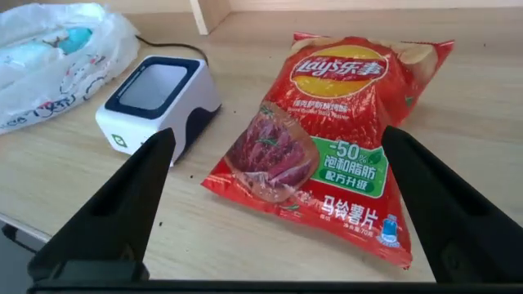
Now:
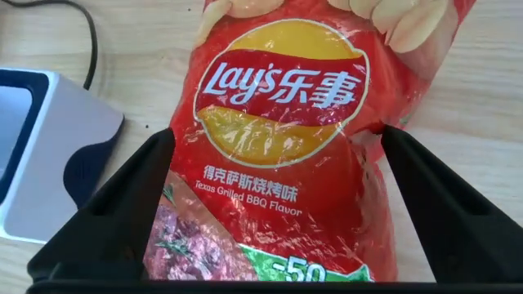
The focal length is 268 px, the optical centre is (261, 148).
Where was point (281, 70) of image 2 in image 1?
[341, 62]
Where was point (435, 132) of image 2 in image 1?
[430, 127]
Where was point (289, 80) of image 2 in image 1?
[346, 65]
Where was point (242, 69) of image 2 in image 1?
[319, 62]
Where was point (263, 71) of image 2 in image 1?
[331, 63]
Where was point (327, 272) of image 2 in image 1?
[360, 148]
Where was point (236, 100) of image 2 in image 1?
[315, 73]
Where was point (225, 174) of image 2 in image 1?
[306, 102]
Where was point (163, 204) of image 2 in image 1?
[265, 118]
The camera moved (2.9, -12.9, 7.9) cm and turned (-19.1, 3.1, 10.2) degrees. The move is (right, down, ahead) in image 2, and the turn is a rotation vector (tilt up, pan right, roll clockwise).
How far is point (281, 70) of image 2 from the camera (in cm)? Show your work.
Same point in image 1: (341, 62)
Lens distortion: small
Corrected for the turn = (341, 62) rotated by (19.1, -3.1, -10.2) degrees = (311, -66)
Shift in y = -66 - 70 = -136 px
Pixels from centre = -66 - 148 = -214 px
Depth = (focal length * move down - pixels from centre * move ahead) / shift = (268 * (-12.9) - (-214) * 7.9) / (-136) = (-3457.2 - (-1690.6)) / (-136) = -1766.6 / (-136) = 13.0 cm
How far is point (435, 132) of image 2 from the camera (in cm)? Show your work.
Same point in image 1: (430, 127)
Lens distortion: small
Corrected for the turn = (430, 127) rotated by (19.1, -3.1, -10.2) degrees = (412, 2)
Shift in y = 2 - 132 = -130 px
Pixels from centre = 2 - 148 = -146 px
Depth = (focal length * move down - pixels from centre * move ahead) / shift = (268 * (-12.9) - (-146) * 7.9) / (-130) = (-3457.2 - (-1153.4)) / (-130) = -2303.8 / (-130) = 17.7 cm
